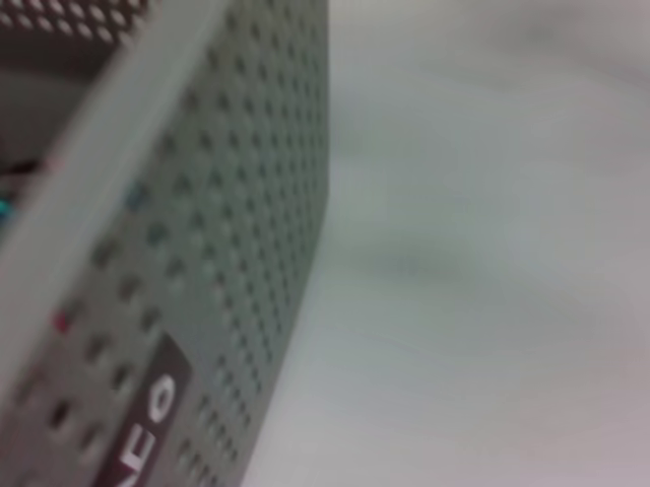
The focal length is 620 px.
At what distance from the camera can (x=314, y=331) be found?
0.24m

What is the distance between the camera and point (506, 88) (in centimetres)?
30.5

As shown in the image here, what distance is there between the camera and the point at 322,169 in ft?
0.72

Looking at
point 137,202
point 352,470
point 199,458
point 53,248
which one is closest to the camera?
point 53,248

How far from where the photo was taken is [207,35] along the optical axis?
0.09 m

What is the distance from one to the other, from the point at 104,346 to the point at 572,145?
249 millimetres

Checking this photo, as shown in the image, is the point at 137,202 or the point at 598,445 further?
the point at 598,445

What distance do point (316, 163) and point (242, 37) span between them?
0.296 ft

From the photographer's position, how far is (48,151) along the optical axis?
29.2 cm

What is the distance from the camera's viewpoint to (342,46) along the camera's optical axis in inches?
12.86

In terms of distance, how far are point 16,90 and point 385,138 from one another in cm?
18.6

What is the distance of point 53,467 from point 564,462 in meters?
0.17

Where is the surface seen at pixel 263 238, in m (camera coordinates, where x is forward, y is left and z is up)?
(0.159, 0.014, 0.002)

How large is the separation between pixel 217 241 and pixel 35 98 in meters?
0.23

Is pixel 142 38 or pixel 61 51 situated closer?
pixel 142 38

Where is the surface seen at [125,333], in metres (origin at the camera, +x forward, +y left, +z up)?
(0.098, 0.030, -0.014)

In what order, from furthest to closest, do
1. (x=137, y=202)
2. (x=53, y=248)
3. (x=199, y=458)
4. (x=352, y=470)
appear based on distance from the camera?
(x=352, y=470), (x=199, y=458), (x=137, y=202), (x=53, y=248)

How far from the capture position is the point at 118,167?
7.4 centimetres

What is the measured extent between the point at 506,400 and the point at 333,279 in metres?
0.08

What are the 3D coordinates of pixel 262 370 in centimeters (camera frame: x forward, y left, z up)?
(18.4, 1.7, -3.7)

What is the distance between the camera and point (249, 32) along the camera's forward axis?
0.401 ft

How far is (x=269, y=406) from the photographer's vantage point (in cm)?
22.2

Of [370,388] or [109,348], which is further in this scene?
[370,388]
